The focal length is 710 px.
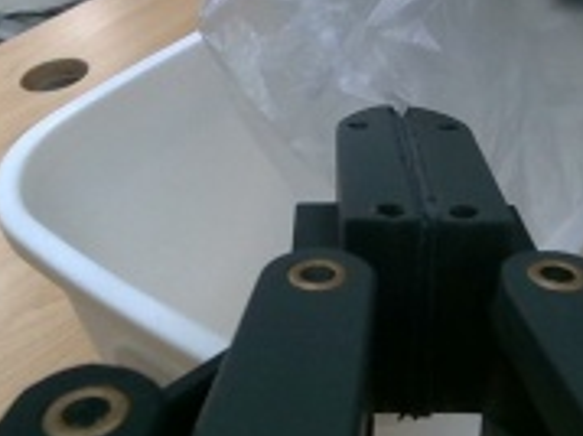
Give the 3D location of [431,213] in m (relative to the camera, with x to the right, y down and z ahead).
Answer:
(0.018, -0.001, 0.087)

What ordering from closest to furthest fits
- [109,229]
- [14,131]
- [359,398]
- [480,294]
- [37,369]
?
[359,398]
[480,294]
[109,229]
[37,369]
[14,131]

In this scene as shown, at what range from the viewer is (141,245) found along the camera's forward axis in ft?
0.667

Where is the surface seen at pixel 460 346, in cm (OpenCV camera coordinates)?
(2.2, 1.6, 8.9)

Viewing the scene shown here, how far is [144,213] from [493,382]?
0.138 meters

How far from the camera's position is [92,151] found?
0.185 meters

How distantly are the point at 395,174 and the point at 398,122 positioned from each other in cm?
2.7

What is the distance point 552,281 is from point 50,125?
0.434ft

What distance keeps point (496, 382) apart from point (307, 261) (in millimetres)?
26

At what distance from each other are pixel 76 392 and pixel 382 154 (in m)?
0.057

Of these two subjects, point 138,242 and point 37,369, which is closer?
point 138,242

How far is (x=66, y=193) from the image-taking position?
17.8 cm

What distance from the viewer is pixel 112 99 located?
186 millimetres

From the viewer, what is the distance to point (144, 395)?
0.212ft

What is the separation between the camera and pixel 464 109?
0.145 m

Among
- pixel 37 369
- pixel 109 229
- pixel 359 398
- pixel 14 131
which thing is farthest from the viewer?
pixel 14 131

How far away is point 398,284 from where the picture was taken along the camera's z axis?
87 millimetres

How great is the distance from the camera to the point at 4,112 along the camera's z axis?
0.499 metres

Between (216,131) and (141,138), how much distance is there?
26 mm

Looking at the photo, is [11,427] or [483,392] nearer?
[11,427]

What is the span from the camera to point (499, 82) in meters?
0.145

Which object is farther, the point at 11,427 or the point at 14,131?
the point at 14,131

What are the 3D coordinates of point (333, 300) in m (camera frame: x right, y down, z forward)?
(0.005, 0.009, 0.074)
